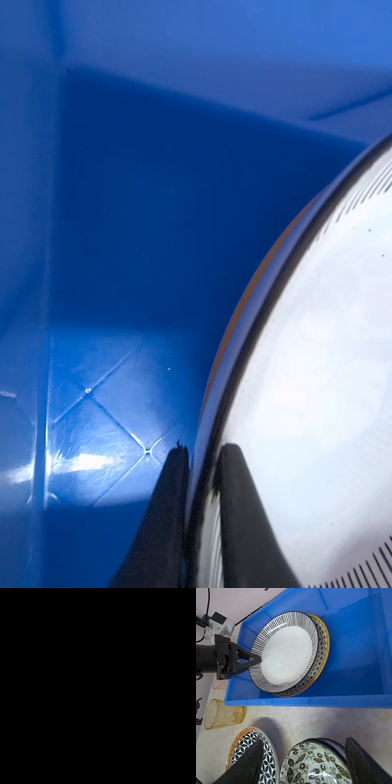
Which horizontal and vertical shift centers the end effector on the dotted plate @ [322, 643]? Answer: 4.3 centimetres to the right, then 4.7 centimetres up
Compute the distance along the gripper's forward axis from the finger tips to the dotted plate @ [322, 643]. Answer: 18.5 centimetres
